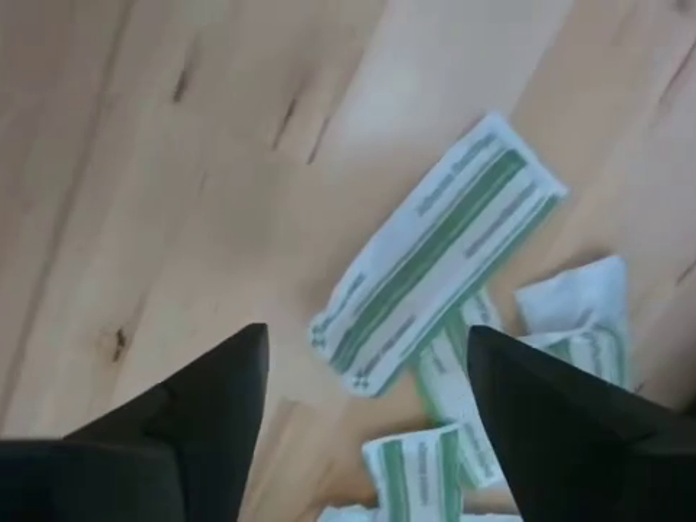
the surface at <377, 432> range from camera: 7.0 inches
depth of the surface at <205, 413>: 2.6 inches
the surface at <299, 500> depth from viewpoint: 7.1 inches
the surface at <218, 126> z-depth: 5.4 inches
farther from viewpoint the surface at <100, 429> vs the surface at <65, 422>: The surface at <65, 422>
